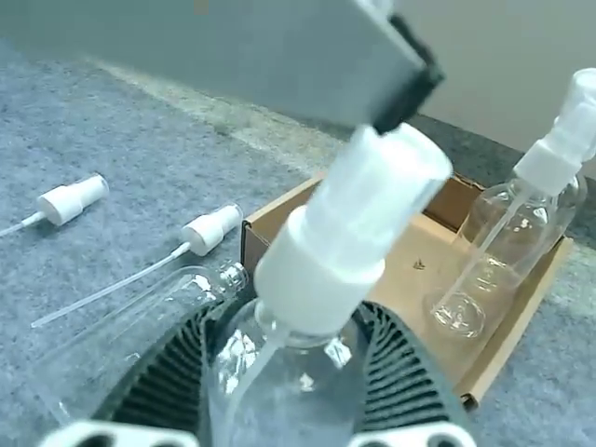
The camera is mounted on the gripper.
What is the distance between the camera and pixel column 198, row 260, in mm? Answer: roughly 274 mm
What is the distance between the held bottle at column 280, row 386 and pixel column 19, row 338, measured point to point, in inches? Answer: roughly 7.5 in
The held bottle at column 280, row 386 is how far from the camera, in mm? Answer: roughly 100 mm
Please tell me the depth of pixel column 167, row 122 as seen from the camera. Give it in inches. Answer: roughly 15.3 in
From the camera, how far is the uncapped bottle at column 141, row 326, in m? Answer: roughly 0.234 m
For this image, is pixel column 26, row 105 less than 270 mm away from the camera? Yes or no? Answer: no
